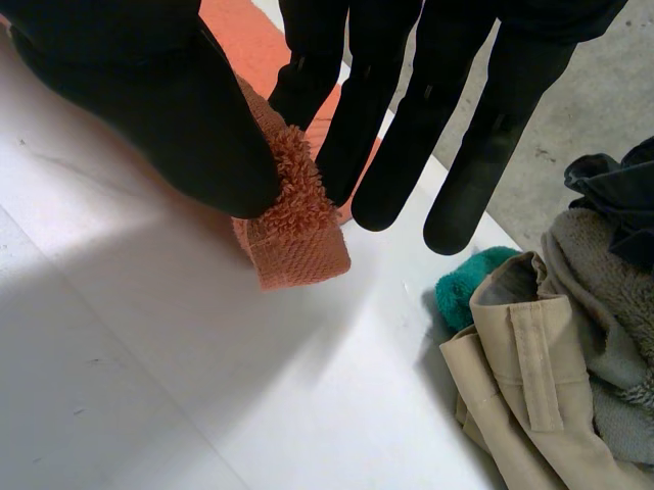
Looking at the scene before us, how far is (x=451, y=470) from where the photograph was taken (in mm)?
195

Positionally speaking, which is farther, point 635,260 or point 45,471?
point 635,260

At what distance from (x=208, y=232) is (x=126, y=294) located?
5.4 cm

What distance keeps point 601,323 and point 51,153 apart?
260 millimetres

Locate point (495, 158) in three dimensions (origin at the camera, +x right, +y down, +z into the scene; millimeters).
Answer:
(52, -25, 122)

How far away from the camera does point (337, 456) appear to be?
15.9 centimetres

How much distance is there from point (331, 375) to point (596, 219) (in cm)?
21.4

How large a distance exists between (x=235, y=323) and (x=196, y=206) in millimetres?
63

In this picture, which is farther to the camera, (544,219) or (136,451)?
(544,219)

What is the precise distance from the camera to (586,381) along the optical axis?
0.582ft

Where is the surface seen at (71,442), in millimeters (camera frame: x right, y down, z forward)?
(-68, 54, 107)

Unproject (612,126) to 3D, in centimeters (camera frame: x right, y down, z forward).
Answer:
(36.2, -14.5, 49.9)

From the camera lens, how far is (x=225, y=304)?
170mm

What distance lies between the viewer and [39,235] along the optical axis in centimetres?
13.7

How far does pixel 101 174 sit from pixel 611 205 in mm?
273

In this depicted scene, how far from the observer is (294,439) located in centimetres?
15.1

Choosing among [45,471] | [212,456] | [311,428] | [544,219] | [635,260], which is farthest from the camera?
[544,219]

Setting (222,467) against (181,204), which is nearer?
(222,467)

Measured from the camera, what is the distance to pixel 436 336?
0.265 meters

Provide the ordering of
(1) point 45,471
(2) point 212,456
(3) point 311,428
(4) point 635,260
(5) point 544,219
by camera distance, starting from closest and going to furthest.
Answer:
(1) point 45,471, (2) point 212,456, (3) point 311,428, (4) point 635,260, (5) point 544,219

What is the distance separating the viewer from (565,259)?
0.274 m

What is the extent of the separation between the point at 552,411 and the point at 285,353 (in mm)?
120

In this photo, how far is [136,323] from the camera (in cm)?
14.0
